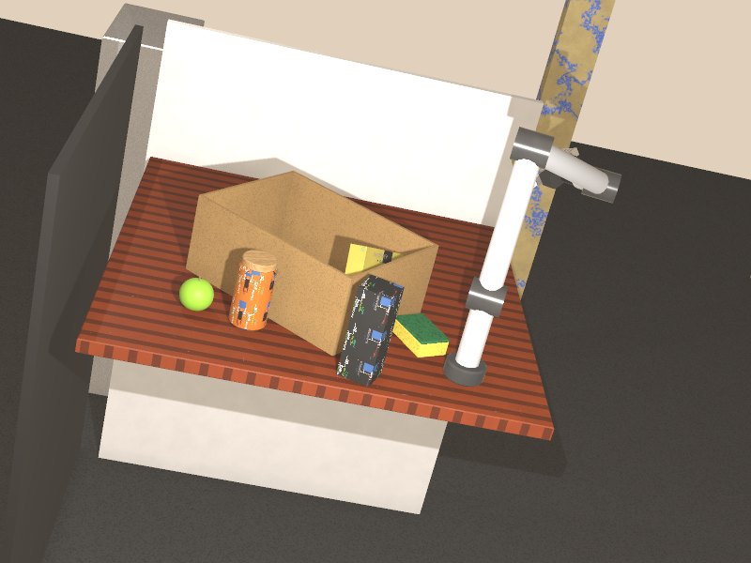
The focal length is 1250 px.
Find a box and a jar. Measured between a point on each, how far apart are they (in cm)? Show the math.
Box: at (370, 330), depth ≈ 230.6 cm
Jar: at (253, 290), depth ≈ 238.9 cm
Offset across the image ≈ 23.4 cm
Depth offset = 238.9 - 230.6 = 8.3 cm
Straight-line distance = √(offset across the image² + depth offset²) = √(23.4² + 8.3²) = 24.8 cm
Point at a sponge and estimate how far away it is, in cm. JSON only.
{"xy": [421, 335], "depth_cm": 250.1}
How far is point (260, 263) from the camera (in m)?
2.379
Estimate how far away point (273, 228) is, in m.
2.793
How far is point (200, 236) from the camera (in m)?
2.560
